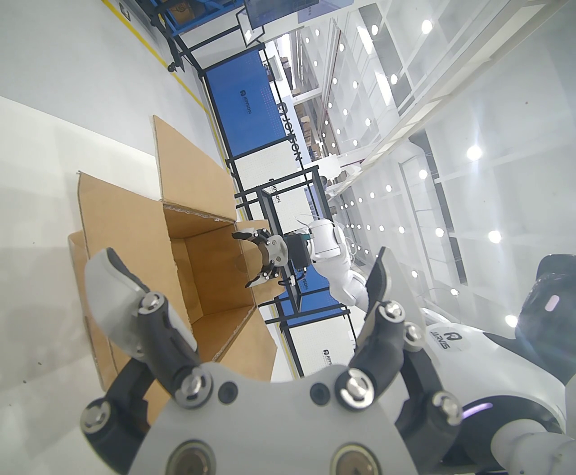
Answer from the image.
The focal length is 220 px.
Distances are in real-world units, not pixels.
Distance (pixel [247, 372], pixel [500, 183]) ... 4.89 m
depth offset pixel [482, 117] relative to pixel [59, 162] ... 2.94 m
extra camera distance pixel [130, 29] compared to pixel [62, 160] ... 1.35 m
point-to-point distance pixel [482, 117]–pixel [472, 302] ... 3.40 m
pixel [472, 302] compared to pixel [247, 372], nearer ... pixel [247, 372]
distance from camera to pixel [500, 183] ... 3.29 m
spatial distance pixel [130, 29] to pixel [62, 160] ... 2.34 m
